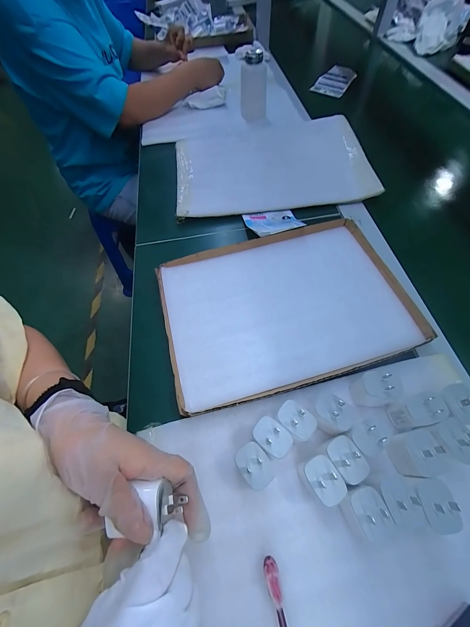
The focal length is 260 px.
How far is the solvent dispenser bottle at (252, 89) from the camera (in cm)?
65.5
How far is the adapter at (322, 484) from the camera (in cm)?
26.6
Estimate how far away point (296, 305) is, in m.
0.387
